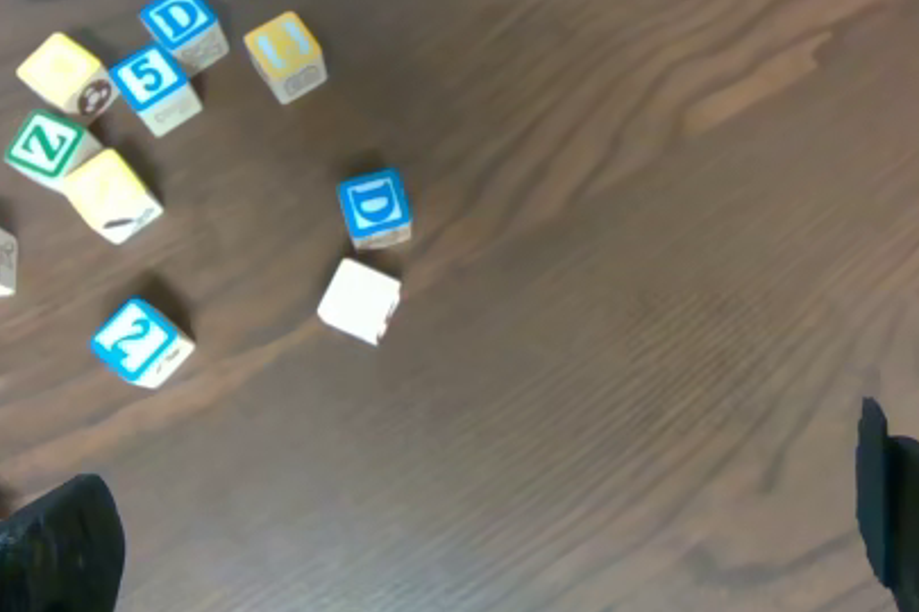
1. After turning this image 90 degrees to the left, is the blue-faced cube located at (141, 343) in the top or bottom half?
Bottom
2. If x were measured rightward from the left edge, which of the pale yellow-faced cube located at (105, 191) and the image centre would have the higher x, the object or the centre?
The centre
